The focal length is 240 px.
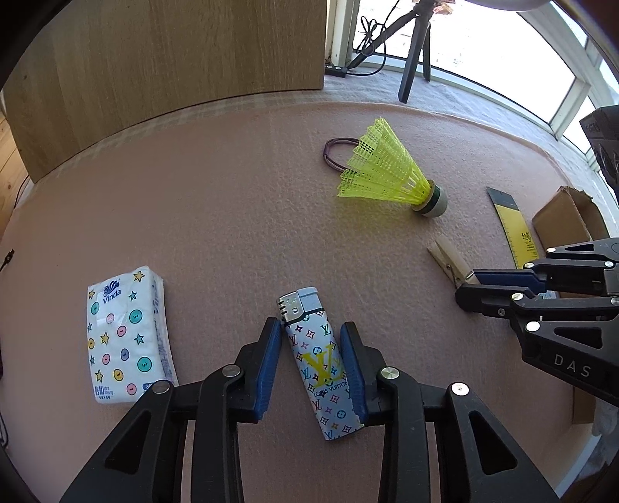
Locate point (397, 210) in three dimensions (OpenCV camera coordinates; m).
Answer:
(0.064, -0.040, 0.167)

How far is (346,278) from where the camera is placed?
0.466ft

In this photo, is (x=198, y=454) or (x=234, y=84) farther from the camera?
(x=234, y=84)

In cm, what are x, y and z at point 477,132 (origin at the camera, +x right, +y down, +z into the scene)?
(24.5, -19.4, 24.8)

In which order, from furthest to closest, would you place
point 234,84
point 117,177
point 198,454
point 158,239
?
point 234,84, point 117,177, point 158,239, point 198,454

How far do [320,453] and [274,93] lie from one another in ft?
1.161

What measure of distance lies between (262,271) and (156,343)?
0.075 meters

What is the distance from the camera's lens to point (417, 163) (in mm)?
195

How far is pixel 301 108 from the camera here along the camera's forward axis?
0.223 meters

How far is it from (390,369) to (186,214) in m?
0.163

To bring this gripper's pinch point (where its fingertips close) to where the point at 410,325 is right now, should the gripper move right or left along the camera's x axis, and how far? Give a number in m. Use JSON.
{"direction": "right", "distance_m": 0.060}

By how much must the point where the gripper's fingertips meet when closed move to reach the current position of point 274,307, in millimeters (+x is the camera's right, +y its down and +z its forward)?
(-21, -10, 2)

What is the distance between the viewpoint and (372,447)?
10.0 centimetres

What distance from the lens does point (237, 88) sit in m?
0.231

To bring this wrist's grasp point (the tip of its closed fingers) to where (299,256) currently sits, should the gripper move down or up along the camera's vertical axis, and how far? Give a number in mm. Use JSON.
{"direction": "up", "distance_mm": 40}

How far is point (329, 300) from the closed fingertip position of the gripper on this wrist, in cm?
1.8

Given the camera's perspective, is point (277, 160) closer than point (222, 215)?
No

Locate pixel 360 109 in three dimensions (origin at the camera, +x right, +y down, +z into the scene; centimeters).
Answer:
(5.8, -18.1, 23.1)

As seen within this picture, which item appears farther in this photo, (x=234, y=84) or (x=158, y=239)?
(x=234, y=84)

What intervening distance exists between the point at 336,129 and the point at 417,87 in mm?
260

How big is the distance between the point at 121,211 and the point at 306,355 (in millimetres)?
194

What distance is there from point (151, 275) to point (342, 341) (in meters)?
0.111

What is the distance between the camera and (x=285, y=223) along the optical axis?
0.156 m

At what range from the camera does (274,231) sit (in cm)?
15.3

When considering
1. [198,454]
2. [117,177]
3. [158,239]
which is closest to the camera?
[198,454]

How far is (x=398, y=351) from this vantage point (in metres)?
0.124

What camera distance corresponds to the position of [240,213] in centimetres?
15.9
